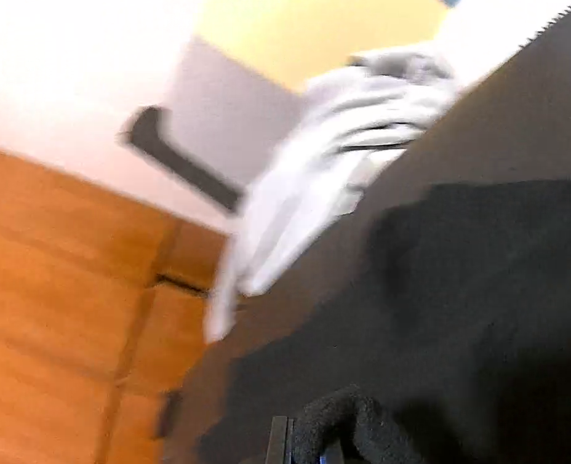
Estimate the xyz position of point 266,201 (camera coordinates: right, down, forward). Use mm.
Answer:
(-44, -71, 873)

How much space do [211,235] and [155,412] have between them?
789mm

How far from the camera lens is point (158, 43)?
3.499 feet

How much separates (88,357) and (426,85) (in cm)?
122.5

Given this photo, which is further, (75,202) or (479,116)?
(75,202)

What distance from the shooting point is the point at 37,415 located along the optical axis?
908mm

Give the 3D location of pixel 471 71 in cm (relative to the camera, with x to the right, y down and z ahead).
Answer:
(25.7, -24.8, 47.0)

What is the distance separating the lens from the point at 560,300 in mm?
129

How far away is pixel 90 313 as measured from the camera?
1196mm

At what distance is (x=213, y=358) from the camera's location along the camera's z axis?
0.684m

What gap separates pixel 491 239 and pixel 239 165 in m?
0.971

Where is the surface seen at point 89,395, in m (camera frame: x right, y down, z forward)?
(-0.649, 0.492, 1.032)

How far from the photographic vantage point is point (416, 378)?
0.176 metres

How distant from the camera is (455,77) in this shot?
0.585 m

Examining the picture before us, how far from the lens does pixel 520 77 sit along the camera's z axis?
0.228 meters

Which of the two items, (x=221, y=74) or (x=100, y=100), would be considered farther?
(x=100, y=100)

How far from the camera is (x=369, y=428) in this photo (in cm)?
9.1

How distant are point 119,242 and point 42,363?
56.6 cm

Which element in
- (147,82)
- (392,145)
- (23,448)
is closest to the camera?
(392,145)

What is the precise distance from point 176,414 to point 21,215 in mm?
1062

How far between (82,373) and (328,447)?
1.251 m

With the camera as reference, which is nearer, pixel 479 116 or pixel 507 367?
pixel 507 367

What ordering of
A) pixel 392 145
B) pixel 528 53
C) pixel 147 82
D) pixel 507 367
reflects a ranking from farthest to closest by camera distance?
pixel 147 82 → pixel 392 145 → pixel 528 53 → pixel 507 367
